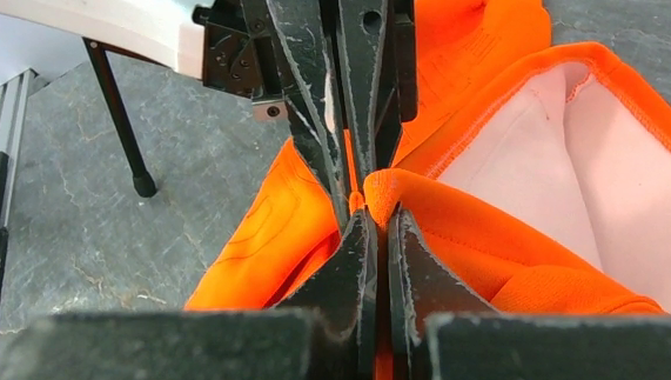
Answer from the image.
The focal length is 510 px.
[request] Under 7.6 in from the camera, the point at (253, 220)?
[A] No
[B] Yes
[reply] [A]
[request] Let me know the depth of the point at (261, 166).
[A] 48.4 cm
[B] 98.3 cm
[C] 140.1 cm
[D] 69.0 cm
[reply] [A]
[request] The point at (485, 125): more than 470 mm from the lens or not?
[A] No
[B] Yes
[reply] [A]
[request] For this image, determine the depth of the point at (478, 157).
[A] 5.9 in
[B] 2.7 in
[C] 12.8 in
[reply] [C]
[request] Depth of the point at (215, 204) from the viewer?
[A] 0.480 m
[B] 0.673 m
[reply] [A]
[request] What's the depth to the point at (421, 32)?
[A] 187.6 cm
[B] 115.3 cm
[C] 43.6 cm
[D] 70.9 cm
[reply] [C]
